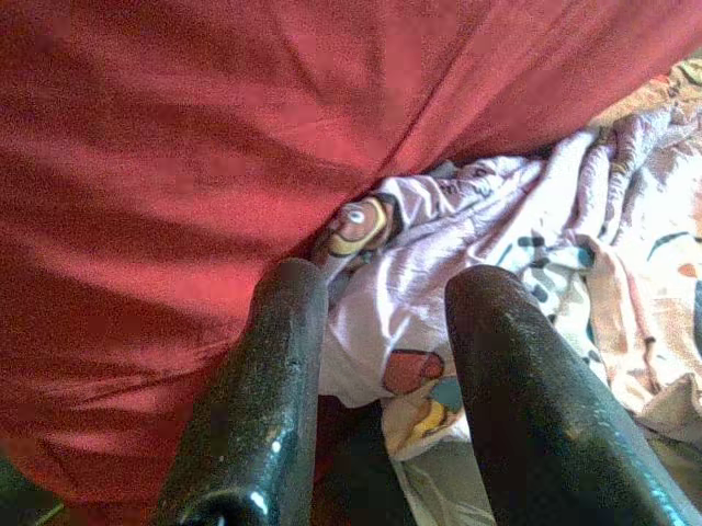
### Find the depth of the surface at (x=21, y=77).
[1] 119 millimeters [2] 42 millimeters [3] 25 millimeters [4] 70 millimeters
[1]

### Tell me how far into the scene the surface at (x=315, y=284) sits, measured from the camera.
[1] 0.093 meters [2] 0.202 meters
[1]

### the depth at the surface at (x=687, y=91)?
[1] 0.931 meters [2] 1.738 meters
[1]

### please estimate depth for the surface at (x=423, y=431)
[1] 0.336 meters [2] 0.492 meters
[1]

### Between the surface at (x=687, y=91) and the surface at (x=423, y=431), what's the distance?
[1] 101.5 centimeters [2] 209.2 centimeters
[1]

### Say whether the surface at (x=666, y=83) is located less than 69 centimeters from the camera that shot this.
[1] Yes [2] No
[2]

